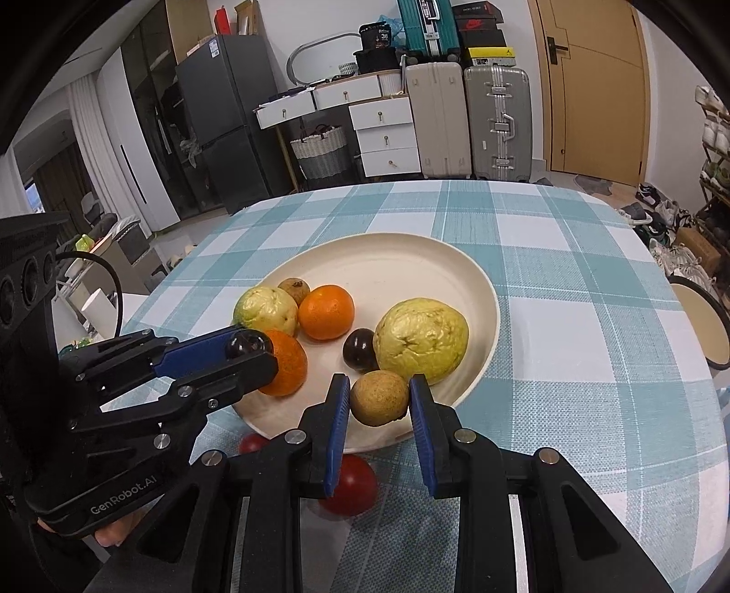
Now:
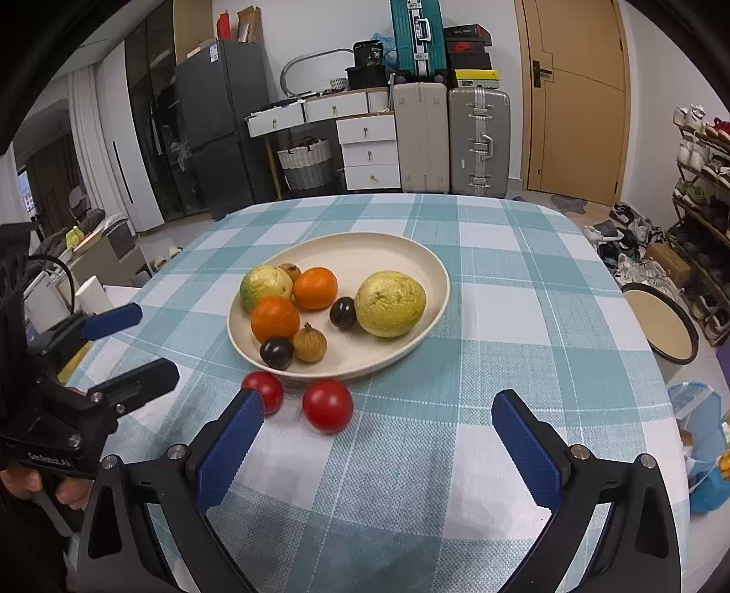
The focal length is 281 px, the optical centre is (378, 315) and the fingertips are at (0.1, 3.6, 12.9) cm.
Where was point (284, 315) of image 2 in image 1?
[286, 358]
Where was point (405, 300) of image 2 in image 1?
[443, 344]
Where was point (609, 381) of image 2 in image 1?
[673, 424]
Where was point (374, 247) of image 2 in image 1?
[398, 250]
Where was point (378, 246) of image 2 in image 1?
[403, 250]
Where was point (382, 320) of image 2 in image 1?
[413, 374]
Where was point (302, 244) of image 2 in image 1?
[312, 249]
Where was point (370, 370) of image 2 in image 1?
[397, 442]
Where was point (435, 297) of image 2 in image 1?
[479, 321]
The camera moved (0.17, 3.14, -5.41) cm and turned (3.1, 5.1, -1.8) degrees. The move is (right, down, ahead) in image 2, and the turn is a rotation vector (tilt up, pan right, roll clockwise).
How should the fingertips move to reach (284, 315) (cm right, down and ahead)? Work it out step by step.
Match in image 1: (286, 358)
Lens distortion: small
Corrected for the turn = (286, 358) rotated by (-3.1, -5.1, 1.8) degrees = (255, 372)
Shift in y = 372 − 315 = 57 px
Pixels from centre = 372 − 315 = 57 px
Depth = (focal length × move down − pixels from centre × move ahead) ÷ shift = (281 × 3.14 − 57 × (-5.41)) ÷ 57 = (882.34 − (-308.37)) ÷ 57 = 1190.71 ÷ 57 = 20.9 cm
Right of the camera ≈ -7.2 cm
Down from the camera ≈ 0.0 cm
From the fingertips = (right, down, depth) − fingertips = (-7.2, 0.0, 20.9) − (0.1, 3.6, 12.9) = (-7.3, -3.6, 8.0) cm
Between the fingers? no
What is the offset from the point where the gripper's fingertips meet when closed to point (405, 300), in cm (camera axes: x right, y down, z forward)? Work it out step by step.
Match in image 1: (443, 344)
Lens distortion: small
Corrected for the turn = (443, 344) rotated by (-3.1, -5.1, 1.8) degrees = (416, 360)
Shift in y = 360 − 300 = 60 px
Pixels from centre = 360 − 315 = 45 px
Depth = (focal length × move down − pixels from centre × move ahead) ÷ shift = (281 × 3.14 − 45 × (-5.41)) ÷ 60 = (882.34 − (-243.45)) ÷ 60 = 1125.79 ÷ 60 = 18.8 cm
Right of the camera = (x − centre x) × depth ÷ focal length = (405 − 378) × 18.8 ÷ 281 = 1.8 cm
Down from the camera = (y − centre y) × depth ÷ focal length = (300 − 315) × 18.8 ÷ 281 = -1.0 cm
From the fingertips = (right, down, depth) − fingertips = (1.8, -1.0, 18.8) − (0.1, 3.6, 12.9) = (1.7, -4.6, 5.9) cm
Between the fingers? no
